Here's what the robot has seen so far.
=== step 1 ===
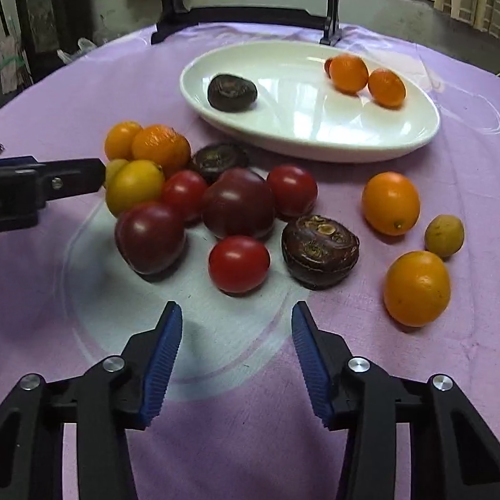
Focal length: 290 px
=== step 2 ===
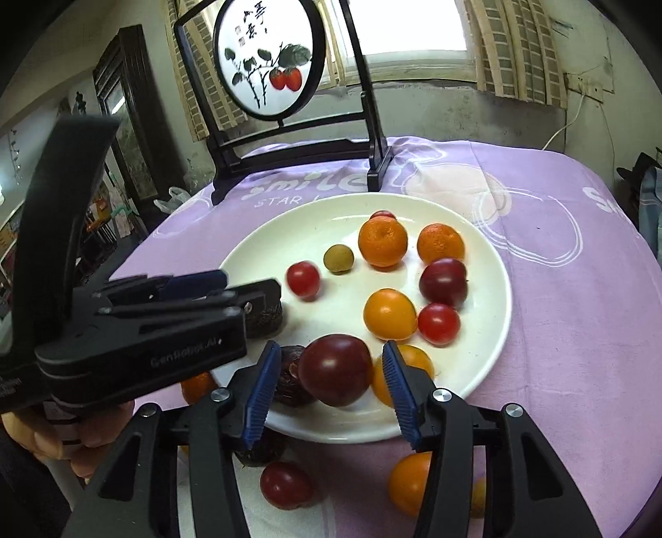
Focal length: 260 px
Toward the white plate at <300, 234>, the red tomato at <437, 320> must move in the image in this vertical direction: up.
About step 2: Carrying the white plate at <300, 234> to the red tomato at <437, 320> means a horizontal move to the right in the frame.
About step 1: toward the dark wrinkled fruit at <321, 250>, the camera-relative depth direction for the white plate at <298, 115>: closer
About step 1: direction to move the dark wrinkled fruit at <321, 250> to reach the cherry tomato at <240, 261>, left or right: left
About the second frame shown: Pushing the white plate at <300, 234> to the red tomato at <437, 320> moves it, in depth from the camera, closer
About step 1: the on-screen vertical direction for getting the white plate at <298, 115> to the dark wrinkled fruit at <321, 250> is down
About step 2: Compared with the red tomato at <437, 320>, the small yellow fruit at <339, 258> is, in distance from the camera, farther.
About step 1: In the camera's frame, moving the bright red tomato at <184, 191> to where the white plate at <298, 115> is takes 0.09 m right, 0.08 m up and 0.08 m forward.
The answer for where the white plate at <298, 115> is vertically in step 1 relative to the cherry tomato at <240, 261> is up.
